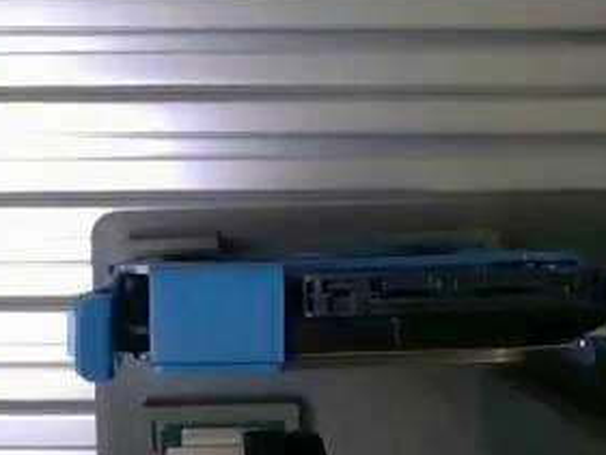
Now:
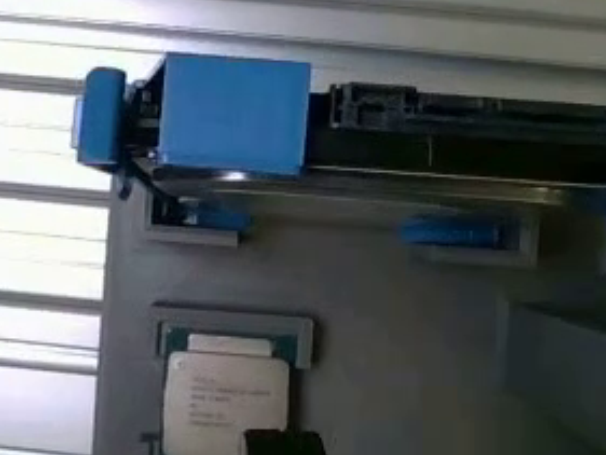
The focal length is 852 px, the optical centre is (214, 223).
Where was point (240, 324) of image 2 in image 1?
[229, 415]
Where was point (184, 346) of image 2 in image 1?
[179, 441]
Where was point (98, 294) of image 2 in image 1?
[91, 398]
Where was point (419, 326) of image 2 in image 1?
[397, 395]
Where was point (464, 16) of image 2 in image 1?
[412, 96]
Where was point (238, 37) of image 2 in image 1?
[200, 136]
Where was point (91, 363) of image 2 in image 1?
out of view
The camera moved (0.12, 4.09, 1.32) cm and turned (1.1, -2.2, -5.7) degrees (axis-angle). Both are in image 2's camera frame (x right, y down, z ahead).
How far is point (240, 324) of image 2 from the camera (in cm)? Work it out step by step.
In image 1: (229, 415)
Lens distortion: small
Without the rotation = (229, 415) rotated by (-1.1, 2.2, 5.7) degrees = (242, 435)
Shift in y = 435 − 324 = 111 px
Pixels from centre = 435 − 223 = 212 px
Depth = (focal length × move down − pixels from centre × move ahead) ÷ shift = (852 × 4.09 − 212 × 1.32) ÷ 111 = (3484.68 − 279.84) ÷ 111 = 3204.84 ÷ 111 = 28.9 cm
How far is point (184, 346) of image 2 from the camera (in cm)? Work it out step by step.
In image 1: (179, 441)
Lens distortion: small
Without the rotation = (179, 441) rotated by (-1.1, 2.2, 5.7) degrees = (189, 455)
Shift in y = 455 − 346 = 109 px
Pixels from centre = 455 − 223 = 232 px
Depth = (focal length × move down − pixels from centre × move ahead) ÷ shift = (852 × 4.09 − 232 × 1.32) ÷ 109 = (3484.68 − 306.24) ÷ 109 = 3178.44 ÷ 109 = 29.2 cm
